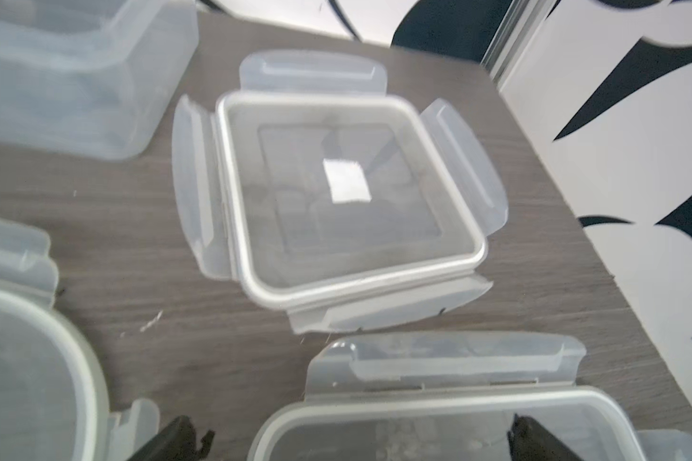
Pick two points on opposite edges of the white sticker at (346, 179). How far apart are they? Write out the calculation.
True size ≈ 2.8 cm
Edge pixels: (328, 184), (364, 176)
Size in the image = √((364 − 328)² + (184 − 176)²) = 37 px
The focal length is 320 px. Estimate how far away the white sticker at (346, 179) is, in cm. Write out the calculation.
Depth = focal length × true size ÷ size in the image = 320 × 2.8 ÷ 37 = 24.2 cm
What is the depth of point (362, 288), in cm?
18.4
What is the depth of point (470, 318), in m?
0.198
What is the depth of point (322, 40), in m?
0.345
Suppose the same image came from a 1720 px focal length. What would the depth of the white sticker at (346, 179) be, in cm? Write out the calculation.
Depth = focal length × true size ÷ size in the image = 1720 × 2.8 ÷ 37 = 130.2 cm
